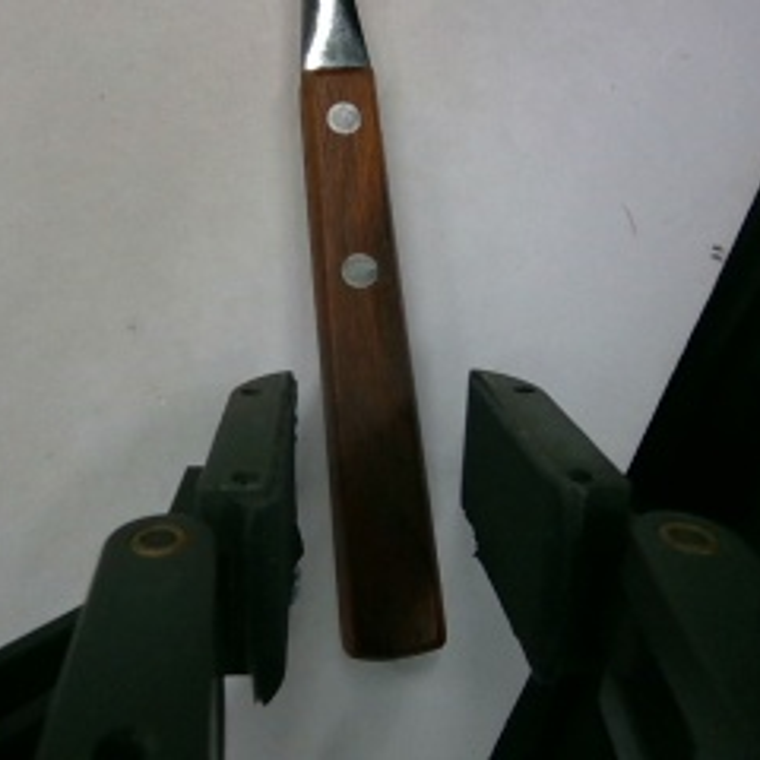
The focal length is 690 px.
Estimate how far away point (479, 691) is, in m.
0.115
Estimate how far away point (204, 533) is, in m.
0.067
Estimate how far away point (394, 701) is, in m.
0.114
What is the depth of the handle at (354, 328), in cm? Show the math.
Physical span ≈ 1.4 cm
Edge pixels: (317, 332), (402, 324)
Span in pixels = √((402 - 317)² + (332 - 324)²) = 85 px
Depth = focal length · physical span / span in pixels = 690 · 1.4 / 85 = 11.4 cm
